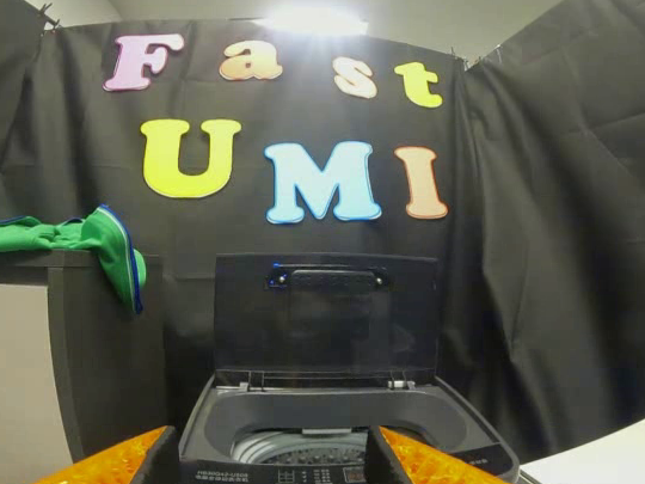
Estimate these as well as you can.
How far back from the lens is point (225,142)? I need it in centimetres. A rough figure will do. ~122 cm
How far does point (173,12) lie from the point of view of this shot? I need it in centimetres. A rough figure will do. ~249 cm
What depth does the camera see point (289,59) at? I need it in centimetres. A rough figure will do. ~134 cm
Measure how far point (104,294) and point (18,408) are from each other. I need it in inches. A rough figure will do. ~6 in
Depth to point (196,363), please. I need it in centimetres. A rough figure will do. ~103 cm
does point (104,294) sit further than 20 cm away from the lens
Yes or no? Yes
